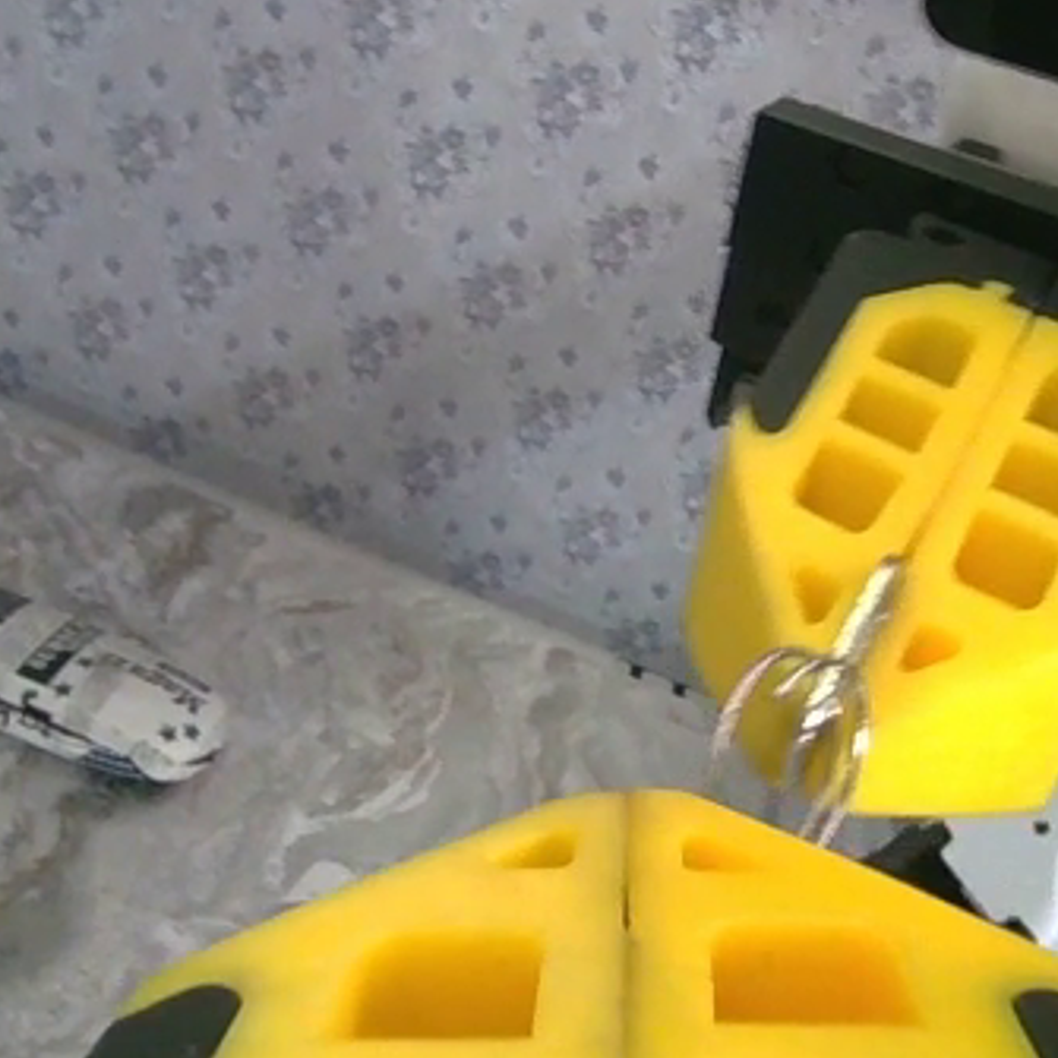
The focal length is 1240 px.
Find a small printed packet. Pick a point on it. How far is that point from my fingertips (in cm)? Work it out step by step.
Where the fingertips would meet: at (623, 863), depth: about 9.3 cm
Small printed packet: at (52, 680), depth: about 53.9 cm
Forward = object depth - fingertip depth = 53.9 - 9.3 = 44.6 cm
Right of the fingertips: about -24.4 cm
Down from the fingertips: about 8.9 cm
Total distance = sqrt(forward^2 + right^2 + down^2) = sqrt(44.6^2 + (-24.4)^2 + 8.9^2) = 51.6 cm
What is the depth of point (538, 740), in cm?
68.1
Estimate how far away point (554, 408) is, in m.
0.786
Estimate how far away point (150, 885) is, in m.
0.518
